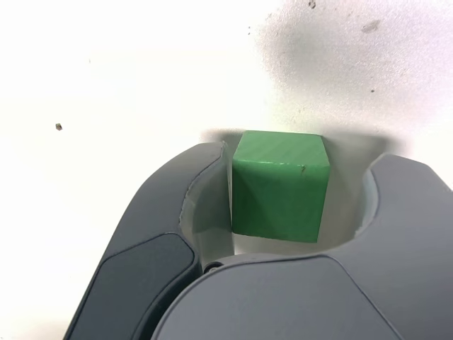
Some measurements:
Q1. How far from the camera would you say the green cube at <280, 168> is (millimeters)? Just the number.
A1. 111

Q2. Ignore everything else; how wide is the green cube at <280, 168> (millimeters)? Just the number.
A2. 38

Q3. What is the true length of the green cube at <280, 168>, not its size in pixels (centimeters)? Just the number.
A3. 5.3

